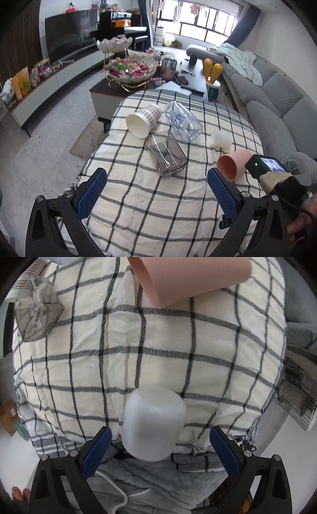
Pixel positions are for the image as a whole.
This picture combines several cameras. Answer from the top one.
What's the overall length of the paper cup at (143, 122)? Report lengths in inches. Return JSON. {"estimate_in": 4.0}
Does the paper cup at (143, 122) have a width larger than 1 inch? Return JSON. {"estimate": true}
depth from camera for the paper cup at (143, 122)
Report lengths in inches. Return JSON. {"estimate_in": 11.4}
